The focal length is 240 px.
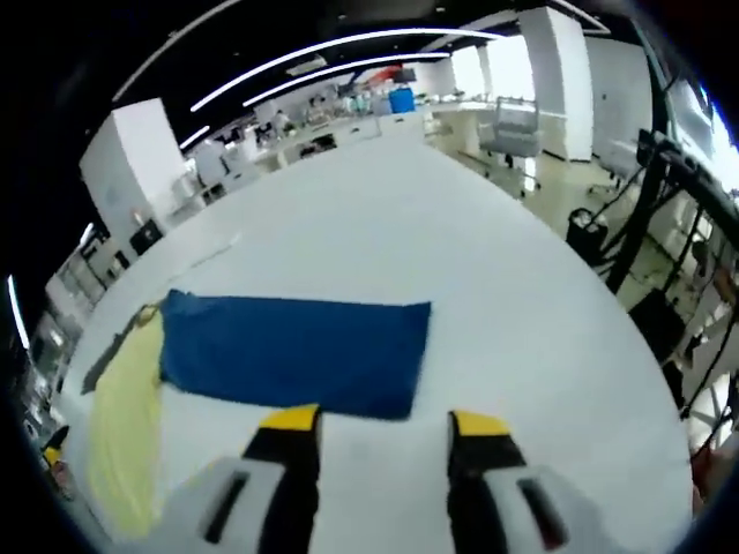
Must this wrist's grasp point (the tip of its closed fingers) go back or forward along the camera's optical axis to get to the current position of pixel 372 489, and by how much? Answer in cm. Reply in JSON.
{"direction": "back", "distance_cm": 2.2}

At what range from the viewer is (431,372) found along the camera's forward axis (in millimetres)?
157

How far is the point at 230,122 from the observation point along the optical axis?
13.304 ft

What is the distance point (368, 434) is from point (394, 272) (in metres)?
0.150

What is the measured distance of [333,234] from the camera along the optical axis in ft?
1.021

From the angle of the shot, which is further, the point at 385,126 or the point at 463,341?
the point at 385,126

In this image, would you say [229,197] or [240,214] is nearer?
[240,214]

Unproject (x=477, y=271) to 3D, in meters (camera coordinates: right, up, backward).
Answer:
(0.090, 0.023, -0.215)

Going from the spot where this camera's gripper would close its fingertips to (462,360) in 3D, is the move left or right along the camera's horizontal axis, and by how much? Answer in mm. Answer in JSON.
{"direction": "right", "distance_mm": 45}

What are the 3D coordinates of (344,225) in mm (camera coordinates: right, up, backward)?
(-50, 98, -323)

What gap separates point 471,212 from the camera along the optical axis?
0.287 meters

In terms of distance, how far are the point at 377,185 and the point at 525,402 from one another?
405mm

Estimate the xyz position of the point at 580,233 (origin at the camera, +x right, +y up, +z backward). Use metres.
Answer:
(1.188, 0.375, -1.052)

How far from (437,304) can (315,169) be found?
0.614 m

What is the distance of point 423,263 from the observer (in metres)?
0.237

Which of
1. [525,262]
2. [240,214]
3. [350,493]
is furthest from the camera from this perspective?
[240,214]

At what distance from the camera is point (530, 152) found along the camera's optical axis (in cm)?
166.8

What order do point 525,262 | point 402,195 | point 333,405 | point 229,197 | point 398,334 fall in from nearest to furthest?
1. point 333,405
2. point 398,334
3. point 525,262
4. point 402,195
5. point 229,197

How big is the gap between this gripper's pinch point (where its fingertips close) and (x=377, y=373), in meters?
0.037

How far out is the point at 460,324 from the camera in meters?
0.180

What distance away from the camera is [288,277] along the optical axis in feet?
0.879

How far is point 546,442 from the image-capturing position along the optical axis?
10.0 cm

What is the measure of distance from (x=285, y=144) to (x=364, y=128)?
858 mm

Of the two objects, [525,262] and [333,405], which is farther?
[525,262]

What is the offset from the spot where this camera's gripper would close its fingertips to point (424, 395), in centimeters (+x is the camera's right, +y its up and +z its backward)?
(1.7, -0.9, -1.9)

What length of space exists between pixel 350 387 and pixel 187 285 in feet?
1.258

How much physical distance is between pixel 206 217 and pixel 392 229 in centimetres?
76.3
